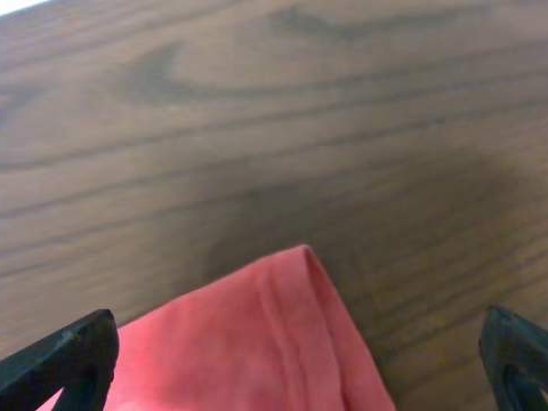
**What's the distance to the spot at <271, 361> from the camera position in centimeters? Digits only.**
12.8

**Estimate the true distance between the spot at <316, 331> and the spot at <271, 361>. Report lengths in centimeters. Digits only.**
1.9

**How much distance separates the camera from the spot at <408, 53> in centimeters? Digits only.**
16.0

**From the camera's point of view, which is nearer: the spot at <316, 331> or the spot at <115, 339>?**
spot at <115, 339>

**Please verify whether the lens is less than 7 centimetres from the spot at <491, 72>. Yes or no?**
no

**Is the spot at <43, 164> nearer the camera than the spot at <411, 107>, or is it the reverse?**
spot at <411, 107>

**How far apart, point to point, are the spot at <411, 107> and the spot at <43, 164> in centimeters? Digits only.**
16.8

